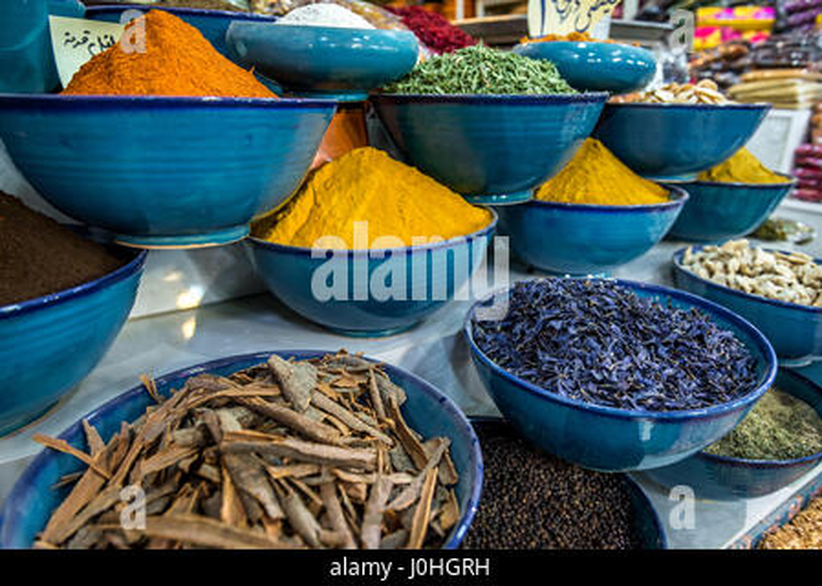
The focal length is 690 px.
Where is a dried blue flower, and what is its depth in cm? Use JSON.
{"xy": [616, 348], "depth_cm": 59.8}
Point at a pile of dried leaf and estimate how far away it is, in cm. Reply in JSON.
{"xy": [266, 466], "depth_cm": 44.2}
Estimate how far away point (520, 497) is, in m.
0.573
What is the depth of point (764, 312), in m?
0.785
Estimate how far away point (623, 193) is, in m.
0.817
